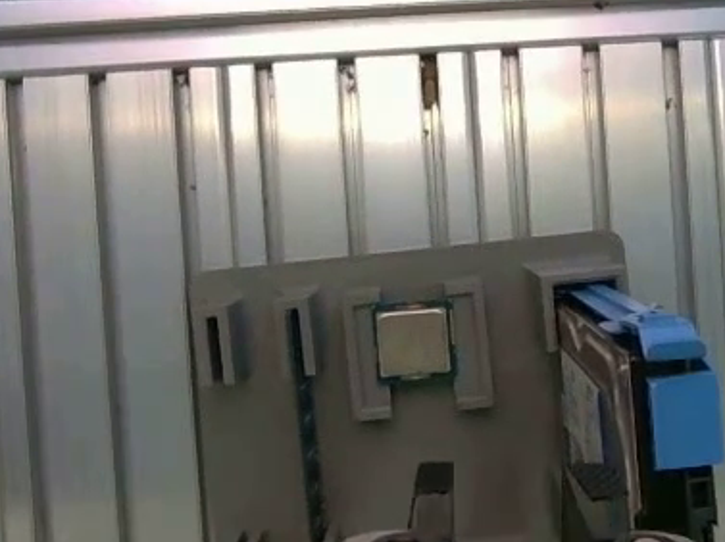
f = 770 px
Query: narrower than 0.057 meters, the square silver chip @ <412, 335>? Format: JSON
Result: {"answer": true}
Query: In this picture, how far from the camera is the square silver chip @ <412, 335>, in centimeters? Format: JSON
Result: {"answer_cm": 35.0}
